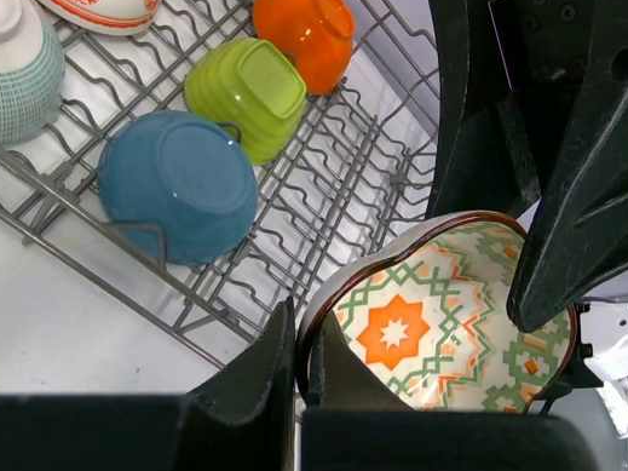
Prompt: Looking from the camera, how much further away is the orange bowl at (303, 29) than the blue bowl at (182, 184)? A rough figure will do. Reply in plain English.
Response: About 136 mm.

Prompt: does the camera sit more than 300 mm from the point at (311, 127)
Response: Yes.

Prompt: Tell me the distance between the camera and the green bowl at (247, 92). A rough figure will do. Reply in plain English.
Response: Estimated at 380 mm.

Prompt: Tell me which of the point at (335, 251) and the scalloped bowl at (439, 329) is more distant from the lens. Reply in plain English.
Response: The point at (335, 251) is farther.

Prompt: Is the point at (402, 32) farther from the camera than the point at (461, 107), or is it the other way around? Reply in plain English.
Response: The point at (402, 32) is the farther one.

